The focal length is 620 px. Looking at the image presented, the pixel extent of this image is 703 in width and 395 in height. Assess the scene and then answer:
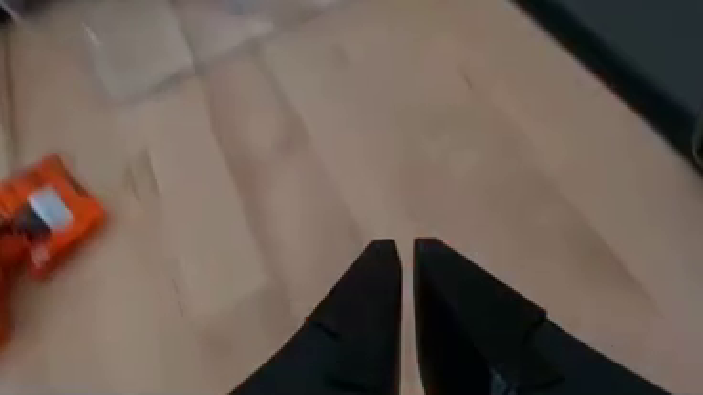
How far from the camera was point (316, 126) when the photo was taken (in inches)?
14.07

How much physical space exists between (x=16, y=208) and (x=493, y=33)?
0.979ft

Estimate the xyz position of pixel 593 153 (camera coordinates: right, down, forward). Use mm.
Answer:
(118, -22, 304)

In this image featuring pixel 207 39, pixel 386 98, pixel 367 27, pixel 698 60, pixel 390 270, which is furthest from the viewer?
pixel 698 60

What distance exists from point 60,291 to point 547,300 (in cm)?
25.0

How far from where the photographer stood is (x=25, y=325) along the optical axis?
326 millimetres

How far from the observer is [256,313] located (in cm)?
29.9

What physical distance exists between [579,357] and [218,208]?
0.954ft

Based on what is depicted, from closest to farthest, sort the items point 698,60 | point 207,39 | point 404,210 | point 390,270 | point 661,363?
1. point 390,270
2. point 661,363
3. point 404,210
4. point 207,39
5. point 698,60

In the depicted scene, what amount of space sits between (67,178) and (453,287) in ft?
1.112

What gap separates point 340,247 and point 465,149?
8.3 centimetres

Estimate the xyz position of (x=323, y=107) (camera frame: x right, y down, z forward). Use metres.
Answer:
(-0.017, -0.054, 0.365)

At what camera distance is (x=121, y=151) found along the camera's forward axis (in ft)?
1.262

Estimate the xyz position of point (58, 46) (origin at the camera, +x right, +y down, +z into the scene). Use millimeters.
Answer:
(-229, -118, 470)

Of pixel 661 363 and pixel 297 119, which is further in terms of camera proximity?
pixel 297 119

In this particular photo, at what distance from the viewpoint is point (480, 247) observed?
0.952 ft

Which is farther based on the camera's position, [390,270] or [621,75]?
[621,75]

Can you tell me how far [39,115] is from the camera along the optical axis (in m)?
0.427

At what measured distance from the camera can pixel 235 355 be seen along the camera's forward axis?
28.9 centimetres

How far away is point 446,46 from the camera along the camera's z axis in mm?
369

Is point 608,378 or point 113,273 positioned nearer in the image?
point 608,378

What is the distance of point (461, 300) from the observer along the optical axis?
8.1 cm

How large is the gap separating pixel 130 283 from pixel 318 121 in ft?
0.447
